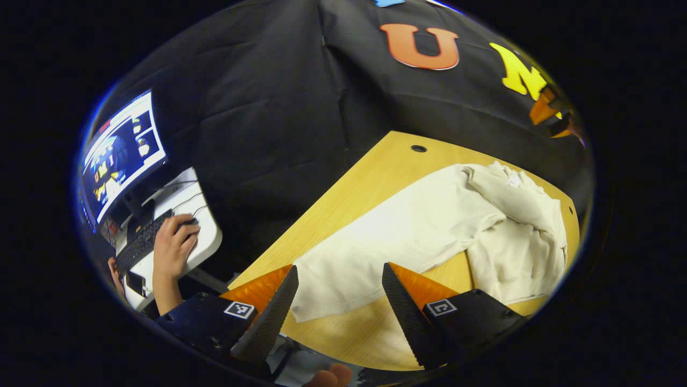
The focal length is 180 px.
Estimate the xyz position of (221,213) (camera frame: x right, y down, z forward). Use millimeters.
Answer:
(-573, 83, 665)

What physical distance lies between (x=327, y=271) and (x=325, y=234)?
7.4 centimetres

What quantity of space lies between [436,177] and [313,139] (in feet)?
1.787

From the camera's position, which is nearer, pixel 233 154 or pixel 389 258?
pixel 389 258

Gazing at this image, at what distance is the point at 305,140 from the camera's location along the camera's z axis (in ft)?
2.266

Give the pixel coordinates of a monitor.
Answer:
[121, 156]

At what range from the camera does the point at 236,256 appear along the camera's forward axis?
2.800 feet

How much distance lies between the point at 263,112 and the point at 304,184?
0.433 m

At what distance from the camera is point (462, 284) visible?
174 mm

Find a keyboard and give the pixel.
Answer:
(142,242)

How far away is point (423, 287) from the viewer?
94 mm

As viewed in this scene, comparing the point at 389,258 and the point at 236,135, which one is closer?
the point at 389,258

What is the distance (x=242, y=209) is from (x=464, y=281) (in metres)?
0.859

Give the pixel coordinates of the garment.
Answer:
[515, 226]

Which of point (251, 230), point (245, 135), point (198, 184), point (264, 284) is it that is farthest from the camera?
point (251, 230)

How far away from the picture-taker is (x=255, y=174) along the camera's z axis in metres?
0.665

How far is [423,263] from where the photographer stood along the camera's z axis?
203 millimetres

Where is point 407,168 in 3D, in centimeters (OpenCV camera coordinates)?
(16.8, -8.5, 41.7)

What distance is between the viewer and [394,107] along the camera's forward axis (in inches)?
22.49

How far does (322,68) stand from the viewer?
0.520 m
